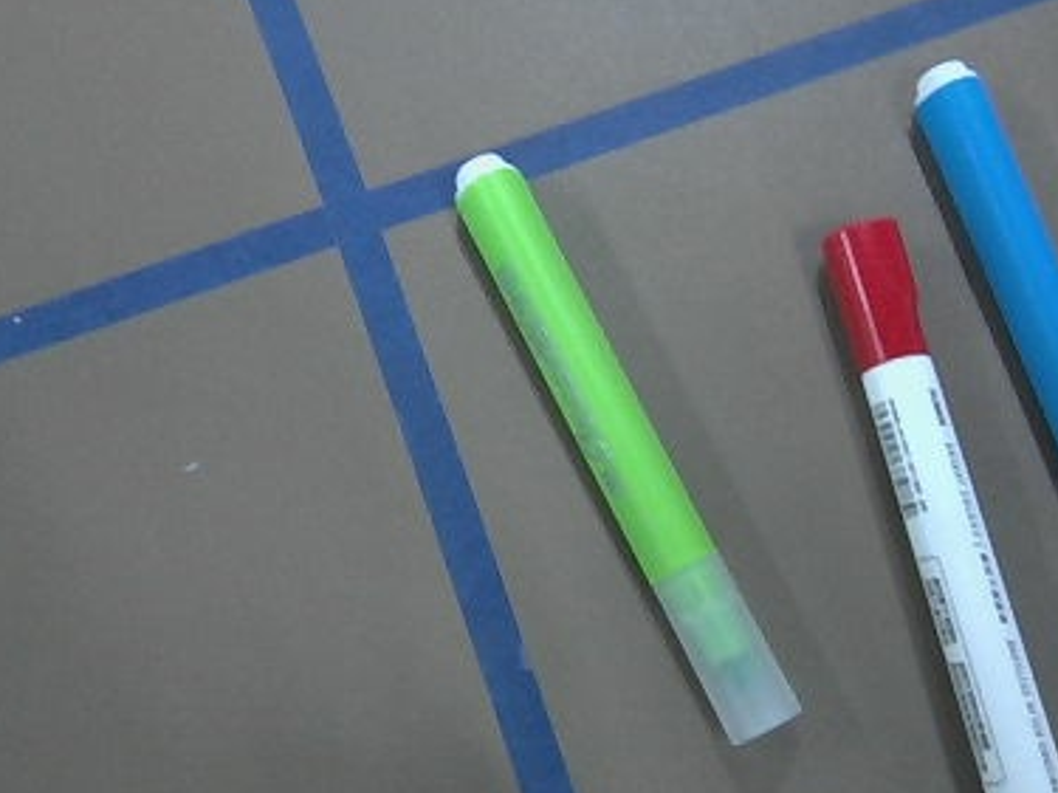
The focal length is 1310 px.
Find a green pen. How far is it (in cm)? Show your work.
Pixel: (749, 695)
Opposite edges: (473, 158), (768, 730)
Span in the image = sqrt((768 - 473)**2 + (730 - 158)**2) = 644 px
Physical span ~ 13.3 cm
Depth = focal length * physical span / span in the image = 1310 * 13.3 / 644 = 27.1 cm
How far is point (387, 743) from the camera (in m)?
0.262
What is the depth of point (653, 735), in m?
0.263
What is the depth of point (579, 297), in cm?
27.6
